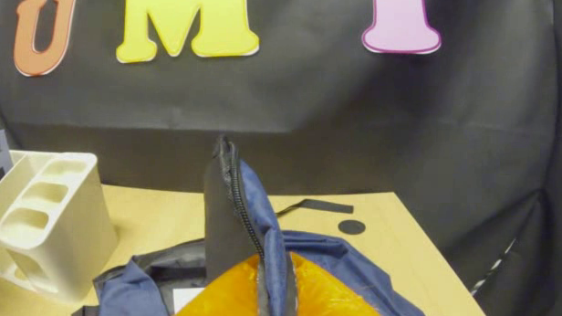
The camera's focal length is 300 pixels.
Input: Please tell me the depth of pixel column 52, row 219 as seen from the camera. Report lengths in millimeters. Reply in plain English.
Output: The camera is separated from pixel column 52, row 219 by 285 millimeters.
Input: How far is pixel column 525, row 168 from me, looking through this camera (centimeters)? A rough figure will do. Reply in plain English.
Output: Measured from the camera, pixel column 525, row 168 is 55 centimeters away.
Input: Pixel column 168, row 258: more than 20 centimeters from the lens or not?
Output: yes
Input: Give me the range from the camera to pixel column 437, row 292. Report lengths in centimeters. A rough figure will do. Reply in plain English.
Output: Measured from the camera, pixel column 437, row 292 is 38 centimeters away.
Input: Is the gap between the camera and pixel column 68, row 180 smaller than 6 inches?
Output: no
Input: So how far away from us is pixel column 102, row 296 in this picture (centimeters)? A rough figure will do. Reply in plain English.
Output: In camera coordinates, pixel column 102, row 296 has a depth of 31 centimeters.
